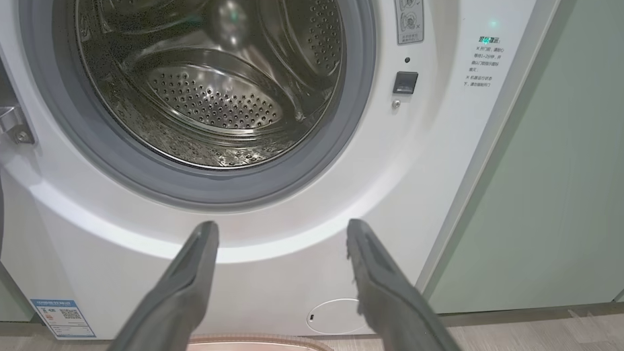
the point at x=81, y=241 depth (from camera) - 40 centimeters
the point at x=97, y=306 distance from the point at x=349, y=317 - 42 centimeters
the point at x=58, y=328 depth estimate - 52 centimeters
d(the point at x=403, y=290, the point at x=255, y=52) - 35 centimeters
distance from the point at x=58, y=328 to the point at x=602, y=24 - 85 centimeters
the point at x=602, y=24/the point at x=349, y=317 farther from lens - The point at x=349, y=317
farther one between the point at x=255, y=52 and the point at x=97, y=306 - The point at x=97, y=306
